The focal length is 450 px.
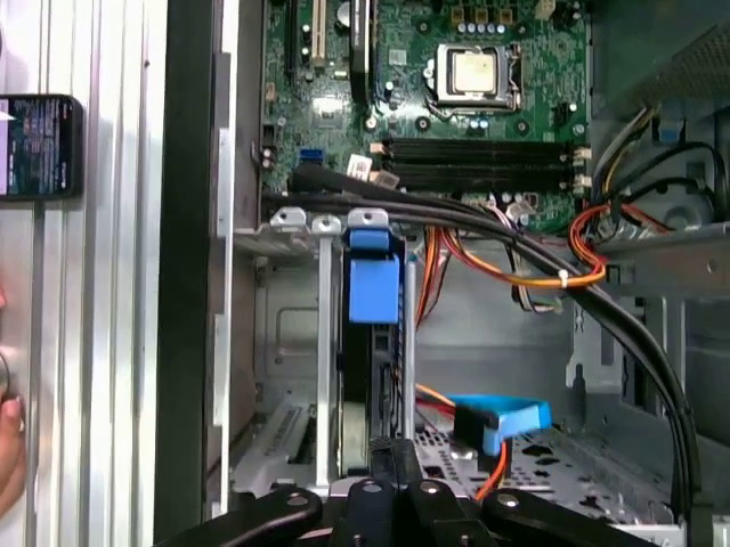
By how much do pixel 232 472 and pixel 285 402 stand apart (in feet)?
0.433

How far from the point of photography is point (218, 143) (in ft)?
0.598

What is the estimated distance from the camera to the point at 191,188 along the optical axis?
0.176m

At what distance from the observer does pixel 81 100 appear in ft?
1.145

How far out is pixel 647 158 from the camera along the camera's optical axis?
0.346 metres

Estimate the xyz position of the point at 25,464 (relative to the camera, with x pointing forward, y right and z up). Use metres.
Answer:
(0.340, -0.259, -0.141)

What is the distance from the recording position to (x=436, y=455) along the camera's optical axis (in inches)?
11.36

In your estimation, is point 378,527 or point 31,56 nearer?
point 378,527

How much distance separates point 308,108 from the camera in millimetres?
334

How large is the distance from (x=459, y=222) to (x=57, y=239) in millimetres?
305

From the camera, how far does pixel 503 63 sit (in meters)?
0.335

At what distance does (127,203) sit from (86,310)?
0.089 meters

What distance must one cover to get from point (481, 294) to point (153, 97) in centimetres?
30.0

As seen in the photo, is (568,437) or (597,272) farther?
(568,437)

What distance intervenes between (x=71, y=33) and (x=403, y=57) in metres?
0.261

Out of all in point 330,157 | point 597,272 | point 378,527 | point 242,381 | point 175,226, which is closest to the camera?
point 378,527

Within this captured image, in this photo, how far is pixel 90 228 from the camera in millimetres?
348

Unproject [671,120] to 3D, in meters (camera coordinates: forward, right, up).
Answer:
(0.347, 0.238, 0.124)

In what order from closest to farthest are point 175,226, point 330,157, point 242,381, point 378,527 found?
point 378,527 → point 175,226 → point 242,381 → point 330,157

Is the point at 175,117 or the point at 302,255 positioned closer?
the point at 175,117

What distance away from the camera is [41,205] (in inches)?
13.66

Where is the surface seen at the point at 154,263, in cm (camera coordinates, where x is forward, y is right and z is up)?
(34.9, -16.4, 1.2)

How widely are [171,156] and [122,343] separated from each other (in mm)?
226
